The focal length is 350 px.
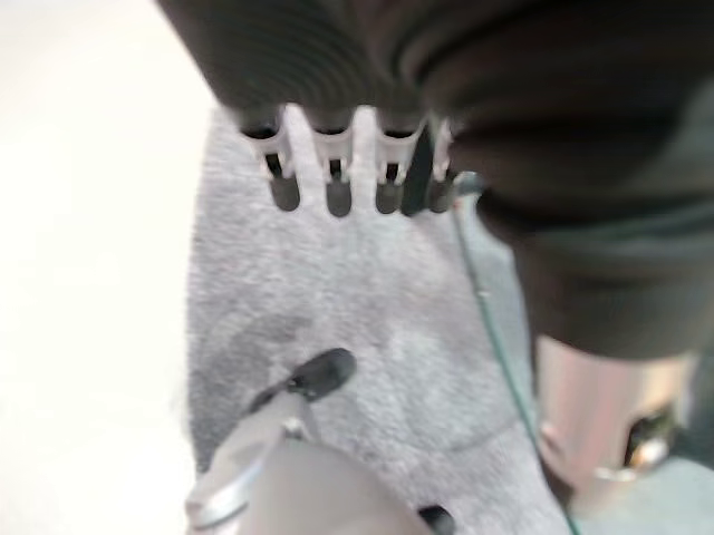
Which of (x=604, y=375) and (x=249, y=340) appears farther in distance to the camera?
(x=249, y=340)

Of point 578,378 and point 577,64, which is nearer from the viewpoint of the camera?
point 577,64

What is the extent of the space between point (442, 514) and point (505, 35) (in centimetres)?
71.8

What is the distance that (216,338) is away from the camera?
61.0cm

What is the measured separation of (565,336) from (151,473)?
708 millimetres

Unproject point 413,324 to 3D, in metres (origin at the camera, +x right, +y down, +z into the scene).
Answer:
(0.092, 0.078, 0.686)

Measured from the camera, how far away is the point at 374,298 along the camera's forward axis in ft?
2.229

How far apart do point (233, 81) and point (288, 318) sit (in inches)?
23.22

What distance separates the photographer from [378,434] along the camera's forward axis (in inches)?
24.63

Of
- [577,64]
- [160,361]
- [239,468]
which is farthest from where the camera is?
[160,361]

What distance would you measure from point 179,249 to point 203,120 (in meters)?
0.265

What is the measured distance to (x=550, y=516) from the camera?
666mm

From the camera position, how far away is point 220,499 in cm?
18.7

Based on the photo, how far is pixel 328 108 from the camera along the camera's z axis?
0.075m

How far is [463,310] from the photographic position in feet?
2.358

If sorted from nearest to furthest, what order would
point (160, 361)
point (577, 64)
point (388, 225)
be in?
point (577, 64), point (160, 361), point (388, 225)

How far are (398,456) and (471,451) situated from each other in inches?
5.66

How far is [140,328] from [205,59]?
66.3cm

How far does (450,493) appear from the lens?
0.631 meters

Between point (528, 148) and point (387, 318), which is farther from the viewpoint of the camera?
point (387, 318)

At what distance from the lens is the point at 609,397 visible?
0.075 metres

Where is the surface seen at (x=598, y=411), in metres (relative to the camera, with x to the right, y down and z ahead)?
(0.055, 0.030, 0.083)

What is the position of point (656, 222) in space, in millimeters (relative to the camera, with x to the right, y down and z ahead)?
(31, -7, 37)
